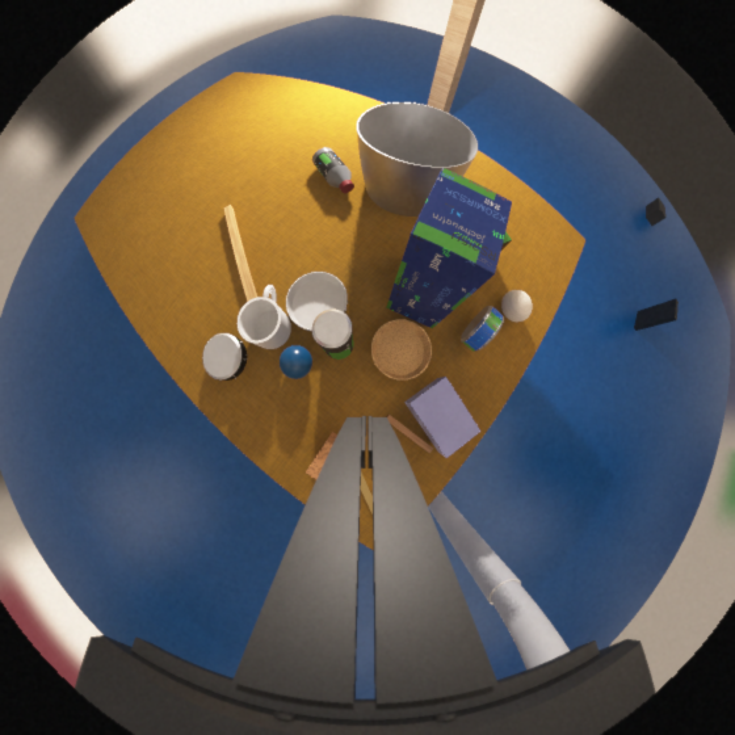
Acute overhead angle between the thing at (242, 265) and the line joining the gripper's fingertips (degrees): 67 deg
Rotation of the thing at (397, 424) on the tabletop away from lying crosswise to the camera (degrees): 38 deg
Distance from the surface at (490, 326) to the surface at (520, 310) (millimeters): 98 millimetres
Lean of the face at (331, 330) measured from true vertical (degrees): 90 deg
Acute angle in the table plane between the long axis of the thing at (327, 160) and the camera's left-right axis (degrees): 61 deg
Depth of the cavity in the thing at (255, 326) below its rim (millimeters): 68 millimetres
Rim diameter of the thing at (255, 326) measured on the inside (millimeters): 69 millimetres
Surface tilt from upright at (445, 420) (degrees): 90 deg
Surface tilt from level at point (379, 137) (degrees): 83 deg
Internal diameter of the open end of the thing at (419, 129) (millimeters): 219 millimetres
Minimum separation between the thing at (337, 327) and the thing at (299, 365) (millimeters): 24 millimetres
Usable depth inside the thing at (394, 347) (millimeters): 18 millimetres
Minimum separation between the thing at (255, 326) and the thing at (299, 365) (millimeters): 19 millimetres
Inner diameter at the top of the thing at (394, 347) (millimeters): 100 millimetres
